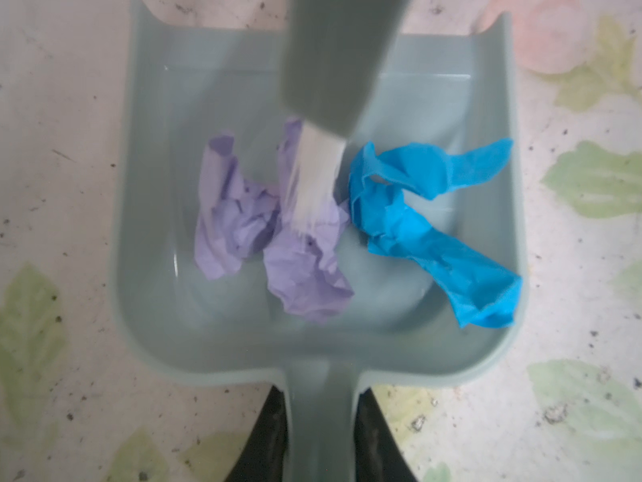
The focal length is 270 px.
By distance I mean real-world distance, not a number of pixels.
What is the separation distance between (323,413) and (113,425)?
0.08 meters

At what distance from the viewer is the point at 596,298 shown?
10.3 centimetres

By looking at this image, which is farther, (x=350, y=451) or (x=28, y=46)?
(x=28, y=46)

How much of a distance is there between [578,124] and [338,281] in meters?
0.11

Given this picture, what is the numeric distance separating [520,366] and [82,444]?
163 millimetres

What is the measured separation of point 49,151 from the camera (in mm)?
101

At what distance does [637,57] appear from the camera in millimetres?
104

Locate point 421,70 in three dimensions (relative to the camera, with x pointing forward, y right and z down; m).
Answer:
(0.100, 0.038, -0.060)

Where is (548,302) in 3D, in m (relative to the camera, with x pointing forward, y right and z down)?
(0.103, 0.086, 0.021)

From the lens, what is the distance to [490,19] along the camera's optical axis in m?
0.10

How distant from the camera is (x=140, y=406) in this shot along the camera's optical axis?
0.10 meters

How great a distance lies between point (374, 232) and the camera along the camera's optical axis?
3.63 inches

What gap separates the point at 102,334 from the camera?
10.1 centimetres

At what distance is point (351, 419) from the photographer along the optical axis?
78mm

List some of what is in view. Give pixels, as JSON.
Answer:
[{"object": "grey-blue dustpan", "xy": [195, 333]}]

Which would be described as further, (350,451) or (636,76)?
(636,76)

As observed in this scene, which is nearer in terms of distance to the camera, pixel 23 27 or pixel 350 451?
pixel 350 451

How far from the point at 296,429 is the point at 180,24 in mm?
137
